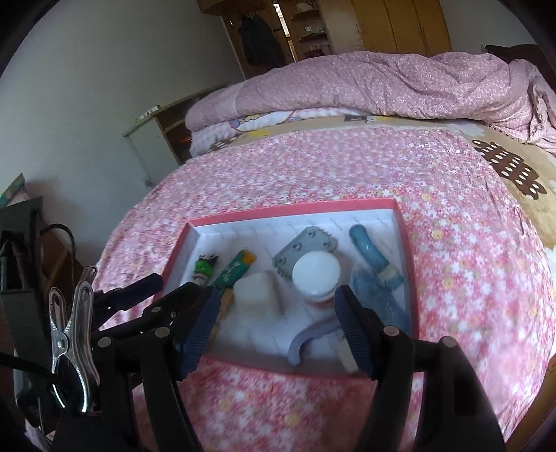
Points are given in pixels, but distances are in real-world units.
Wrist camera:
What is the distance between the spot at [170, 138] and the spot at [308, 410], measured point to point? ~159.4 cm
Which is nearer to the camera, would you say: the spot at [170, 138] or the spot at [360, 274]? the spot at [360, 274]
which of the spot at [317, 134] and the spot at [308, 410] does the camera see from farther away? the spot at [317, 134]
